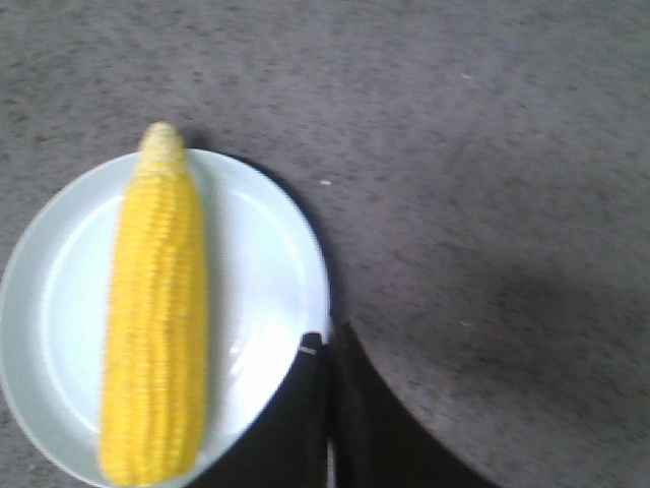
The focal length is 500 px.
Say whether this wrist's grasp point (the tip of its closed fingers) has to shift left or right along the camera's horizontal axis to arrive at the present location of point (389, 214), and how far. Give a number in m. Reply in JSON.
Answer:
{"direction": "right", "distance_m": 0.036}

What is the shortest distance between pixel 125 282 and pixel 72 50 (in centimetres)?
16.8

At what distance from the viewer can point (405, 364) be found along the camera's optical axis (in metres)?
0.274

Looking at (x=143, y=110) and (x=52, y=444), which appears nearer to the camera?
(x=52, y=444)

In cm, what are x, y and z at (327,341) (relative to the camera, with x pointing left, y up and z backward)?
(-0.1, -2.6, -12.0)

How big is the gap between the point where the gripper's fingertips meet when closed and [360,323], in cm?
16.5

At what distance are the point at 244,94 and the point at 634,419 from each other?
0.278 m

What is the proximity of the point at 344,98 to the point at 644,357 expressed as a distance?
215 mm

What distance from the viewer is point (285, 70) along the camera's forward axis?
0.302m

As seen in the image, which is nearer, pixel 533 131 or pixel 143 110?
pixel 533 131

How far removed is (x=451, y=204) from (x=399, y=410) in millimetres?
216

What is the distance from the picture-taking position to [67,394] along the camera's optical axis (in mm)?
286

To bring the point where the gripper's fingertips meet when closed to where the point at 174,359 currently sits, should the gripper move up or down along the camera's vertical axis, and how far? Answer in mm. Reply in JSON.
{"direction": "down", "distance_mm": 30}

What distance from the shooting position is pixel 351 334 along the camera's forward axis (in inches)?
4.27

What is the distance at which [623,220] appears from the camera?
27.3 centimetres

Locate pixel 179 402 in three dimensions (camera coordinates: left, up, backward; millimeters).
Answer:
(69, -83, -245)

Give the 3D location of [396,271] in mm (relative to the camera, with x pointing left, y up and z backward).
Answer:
(-42, -22, -281)

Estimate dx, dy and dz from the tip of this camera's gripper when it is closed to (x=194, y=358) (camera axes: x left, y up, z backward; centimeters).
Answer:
(6.7, -3.2, -13.7)

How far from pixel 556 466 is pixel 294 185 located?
8.06 inches

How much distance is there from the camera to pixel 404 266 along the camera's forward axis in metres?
0.281

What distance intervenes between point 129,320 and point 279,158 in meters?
0.122

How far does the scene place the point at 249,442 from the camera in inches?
2.83

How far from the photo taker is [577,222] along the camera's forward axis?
0.275 m

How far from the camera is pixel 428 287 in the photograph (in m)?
0.278

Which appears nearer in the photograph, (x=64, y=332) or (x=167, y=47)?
(x=64, y=332)
